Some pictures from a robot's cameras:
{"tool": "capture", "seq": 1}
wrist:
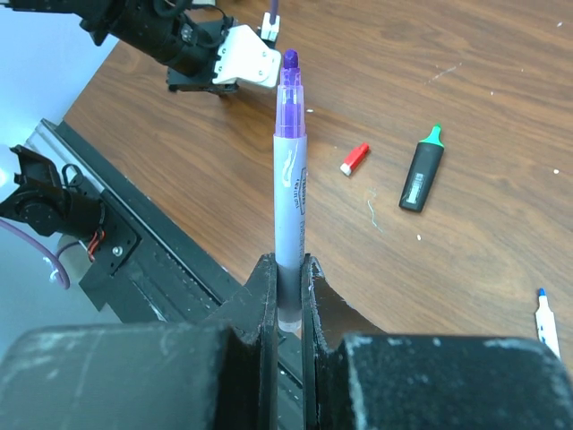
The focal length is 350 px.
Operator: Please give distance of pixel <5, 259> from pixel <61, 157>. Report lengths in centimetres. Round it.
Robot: A string stretched from pixel <5, 259> to pixel <61, 157> would measure 20 centimeters.
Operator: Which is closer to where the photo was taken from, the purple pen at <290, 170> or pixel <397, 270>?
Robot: Measured from the camera, the closer of the purple pen at <290, 170> and pixel <397, 270> is the purple pen at <290, 170>.
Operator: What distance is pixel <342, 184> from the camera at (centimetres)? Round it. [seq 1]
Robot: The camera sees pixel <342, 184> at a depth of 41 centimeters.
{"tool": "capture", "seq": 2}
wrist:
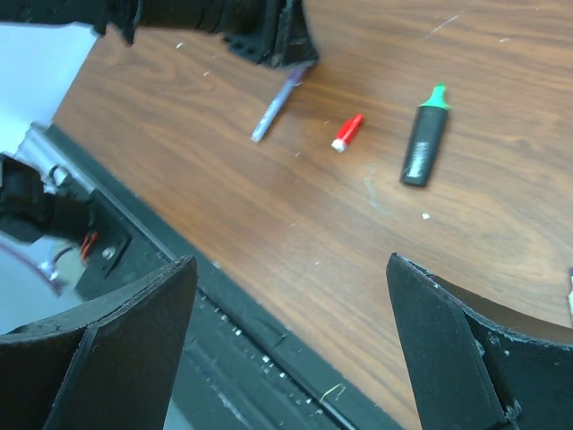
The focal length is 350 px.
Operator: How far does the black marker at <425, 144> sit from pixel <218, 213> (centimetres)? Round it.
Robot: Measured in 3D, the distance from pixel <218, 213> to the black marker at <425, 144> is 24 centimeters.
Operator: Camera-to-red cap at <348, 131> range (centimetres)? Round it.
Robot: Measured from the camera, the red cap at <348, 131> is 35 centimeters away.
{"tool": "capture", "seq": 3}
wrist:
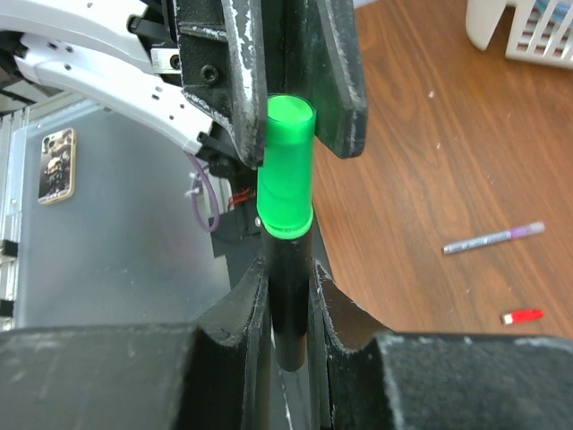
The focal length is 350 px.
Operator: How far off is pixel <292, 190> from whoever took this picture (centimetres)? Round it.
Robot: The estimated depth of pixel <292, 190> from the camera is 9 centimeters.
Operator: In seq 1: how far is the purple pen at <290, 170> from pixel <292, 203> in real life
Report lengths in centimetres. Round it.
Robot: The segment joining pixel <292, 203> and the purple pen at <290, 170> has a length of 1 centimeter.
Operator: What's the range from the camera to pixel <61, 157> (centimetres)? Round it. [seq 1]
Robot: The range from the camera to pixel <61, 157> is 63 centimeters.
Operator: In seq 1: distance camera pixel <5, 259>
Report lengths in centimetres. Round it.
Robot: Looking through the camera, pixel <5, 259> is about 60 centimeters away.
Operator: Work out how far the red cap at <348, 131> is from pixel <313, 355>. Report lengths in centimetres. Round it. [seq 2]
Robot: In the real scene, the red cap at <348, 131> and pixel <313, 355> are separated by 22 centimeters, point to point.
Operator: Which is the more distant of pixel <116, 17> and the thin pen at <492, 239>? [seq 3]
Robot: Out of pixel <116, 17> and the thin pen at <492, 239>, the one further from the camera is the thin pen at <492, 239>.
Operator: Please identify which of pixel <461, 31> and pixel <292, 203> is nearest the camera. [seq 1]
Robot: Pixel <461, 31> and pixel <292, 203> differ in depth, and the closer of them is pixel <292, 203>.
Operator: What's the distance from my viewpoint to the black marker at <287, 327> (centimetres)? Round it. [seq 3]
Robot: The picture puts the black marker at <287, 327> at a depth of 13 centimeters.
